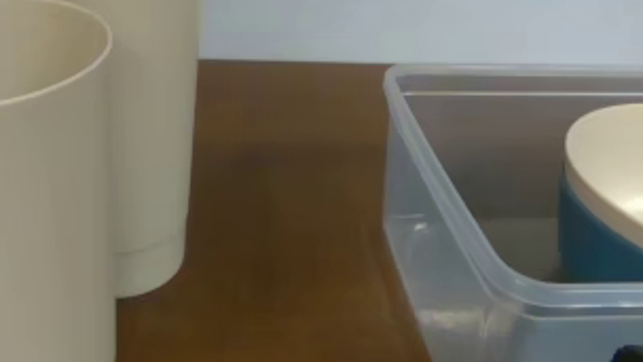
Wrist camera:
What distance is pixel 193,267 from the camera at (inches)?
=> 14.8
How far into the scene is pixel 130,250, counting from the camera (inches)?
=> 13.1
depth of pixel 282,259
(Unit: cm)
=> 38.8
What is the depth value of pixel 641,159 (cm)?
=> 40.7
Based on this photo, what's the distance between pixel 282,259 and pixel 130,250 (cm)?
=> 9.1
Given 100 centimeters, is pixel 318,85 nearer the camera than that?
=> Yes.
